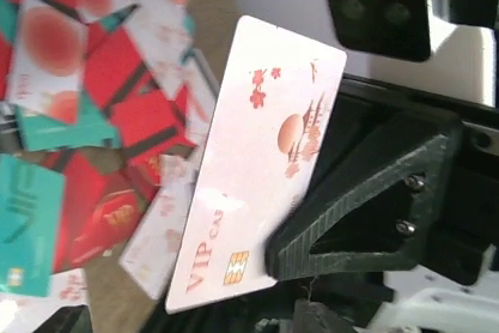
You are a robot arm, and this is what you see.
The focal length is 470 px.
Q1. With the teal card at (16, 247) as reference, choose right or left: where is the white VIP card at (283, 76) in the image?
A: left
B: right
A1. B

Q2. to bring the teal card at (16, 247) to the white VIP card at (283, 76), closer to camera or farther from camera?
A: farther
B: closer
A2. B

Q3. In the picture, does the path from the teal card at (16, 247) to the white VIP card at (283, 76) go down or up?
A: down
B: up
A3. B

